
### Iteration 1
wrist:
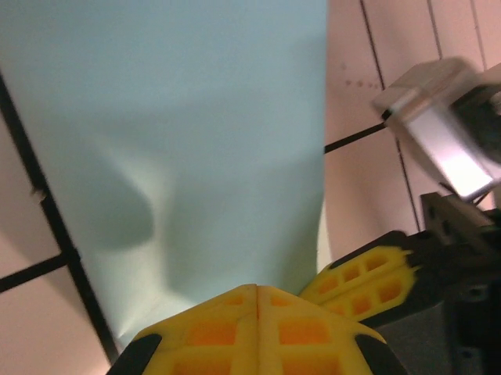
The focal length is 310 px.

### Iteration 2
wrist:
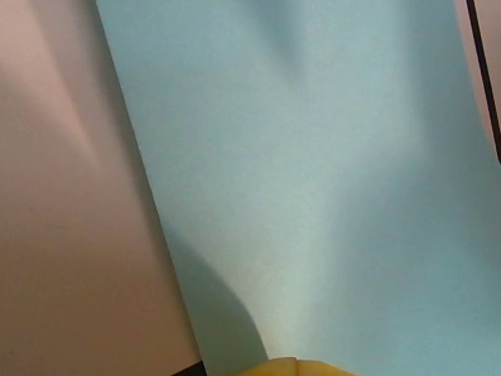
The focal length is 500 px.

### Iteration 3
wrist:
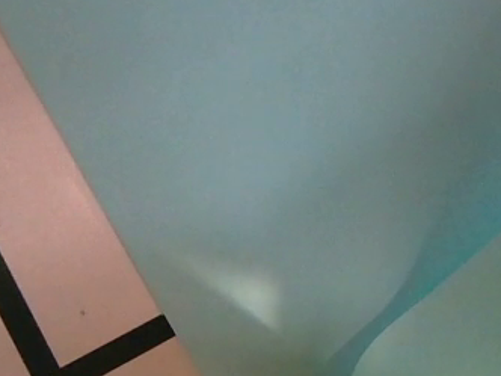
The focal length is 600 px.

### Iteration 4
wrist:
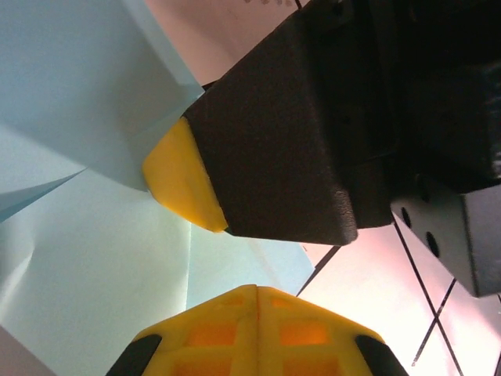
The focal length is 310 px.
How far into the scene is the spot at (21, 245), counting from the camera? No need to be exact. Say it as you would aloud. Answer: Nine centimetres
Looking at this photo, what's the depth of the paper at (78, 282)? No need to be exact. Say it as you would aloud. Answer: Ten centimetres
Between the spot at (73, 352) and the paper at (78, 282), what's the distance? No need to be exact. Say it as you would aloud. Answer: Two centimetres
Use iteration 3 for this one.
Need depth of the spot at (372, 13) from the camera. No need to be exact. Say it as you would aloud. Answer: Eleven centimetres
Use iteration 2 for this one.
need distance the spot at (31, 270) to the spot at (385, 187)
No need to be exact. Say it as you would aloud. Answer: Eight centimetres
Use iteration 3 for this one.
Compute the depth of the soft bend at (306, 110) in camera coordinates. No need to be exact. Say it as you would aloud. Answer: Ten centimetres
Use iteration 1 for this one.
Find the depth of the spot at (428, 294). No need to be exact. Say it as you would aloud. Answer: Ten centimetres
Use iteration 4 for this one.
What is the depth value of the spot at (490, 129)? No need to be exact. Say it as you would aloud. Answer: Five centimetres
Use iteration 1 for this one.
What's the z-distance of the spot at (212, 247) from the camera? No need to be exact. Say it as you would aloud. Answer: Twelve centimetres
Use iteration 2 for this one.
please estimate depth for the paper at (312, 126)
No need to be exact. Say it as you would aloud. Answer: Ten centimetres
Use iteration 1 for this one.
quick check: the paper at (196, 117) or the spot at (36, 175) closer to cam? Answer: The spot at (36, 175)
